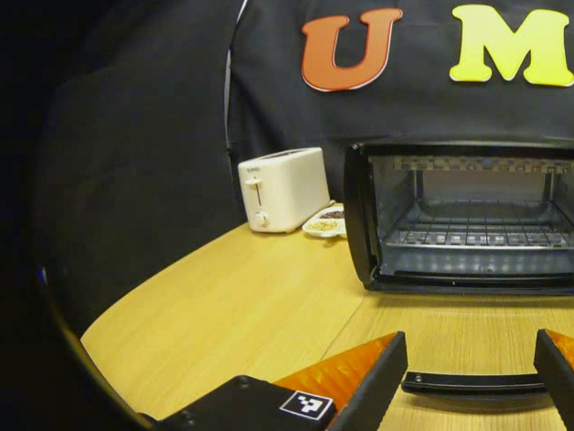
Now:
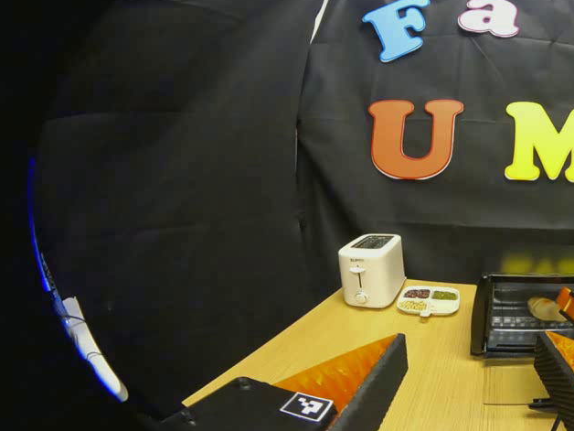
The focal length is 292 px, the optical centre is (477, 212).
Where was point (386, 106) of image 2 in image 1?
[320, 23]
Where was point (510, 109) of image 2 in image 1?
[457, 12]
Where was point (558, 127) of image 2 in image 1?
[513, 27]
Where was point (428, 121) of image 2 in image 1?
[363, 30]
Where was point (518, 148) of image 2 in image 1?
[466, 48]
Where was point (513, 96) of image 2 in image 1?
[460, 1]
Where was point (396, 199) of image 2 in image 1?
[327, 114]
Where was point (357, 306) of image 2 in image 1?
[260, 231]
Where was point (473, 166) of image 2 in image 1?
[412, 70]
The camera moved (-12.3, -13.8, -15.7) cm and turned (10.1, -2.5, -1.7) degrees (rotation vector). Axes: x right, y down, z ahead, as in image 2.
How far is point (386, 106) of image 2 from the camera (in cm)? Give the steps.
Match in image 1: (320, 23)
Lens distortion: too large to triangulate
Depth by eye: about 89.0 cm
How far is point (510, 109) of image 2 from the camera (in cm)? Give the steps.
Match in image 1: (457, 12)
Lens distortion: too large to triangulate
Depth by eye: about 90.3 cm
